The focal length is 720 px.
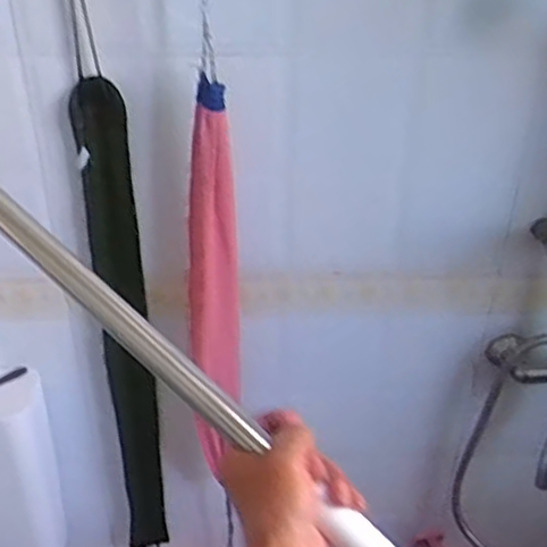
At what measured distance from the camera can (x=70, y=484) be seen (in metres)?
1.192

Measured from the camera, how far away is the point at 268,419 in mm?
532

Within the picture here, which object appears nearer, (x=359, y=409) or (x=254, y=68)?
(x=254, y=68)

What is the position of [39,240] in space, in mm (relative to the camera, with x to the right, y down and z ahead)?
(-171, -24, 524)

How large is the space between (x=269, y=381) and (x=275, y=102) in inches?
16.65

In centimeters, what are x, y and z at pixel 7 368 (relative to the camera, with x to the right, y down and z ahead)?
(-38.3, 13.6, 102.8)

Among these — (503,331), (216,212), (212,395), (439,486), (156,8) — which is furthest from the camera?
(439,486)

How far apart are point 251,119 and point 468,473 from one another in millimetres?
700

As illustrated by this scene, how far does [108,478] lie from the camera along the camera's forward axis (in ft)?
3.935

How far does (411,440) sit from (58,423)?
55.2cm

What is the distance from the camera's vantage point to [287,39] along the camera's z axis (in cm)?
80.4

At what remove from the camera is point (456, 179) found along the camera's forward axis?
0.950 meters

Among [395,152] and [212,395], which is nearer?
[212,395]

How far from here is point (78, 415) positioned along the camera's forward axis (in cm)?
111.4

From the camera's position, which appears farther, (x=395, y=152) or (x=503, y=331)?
(x=503, y=331)

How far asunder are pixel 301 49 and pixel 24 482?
74.6cm

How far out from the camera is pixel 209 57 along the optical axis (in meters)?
0.771

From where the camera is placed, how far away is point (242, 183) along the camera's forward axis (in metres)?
0.883

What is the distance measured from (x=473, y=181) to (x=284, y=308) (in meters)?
0.303

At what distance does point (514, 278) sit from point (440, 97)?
27.9 cm

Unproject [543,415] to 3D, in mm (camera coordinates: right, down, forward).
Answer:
(409, 216, 1084)

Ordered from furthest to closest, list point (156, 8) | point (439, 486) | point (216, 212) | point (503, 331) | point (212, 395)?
1. point (439, 486)
2. point (503, 331)
3. point (216, 212)
4. point (156, 8)
5. point (212, 395)

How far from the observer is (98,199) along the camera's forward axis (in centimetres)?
88.7
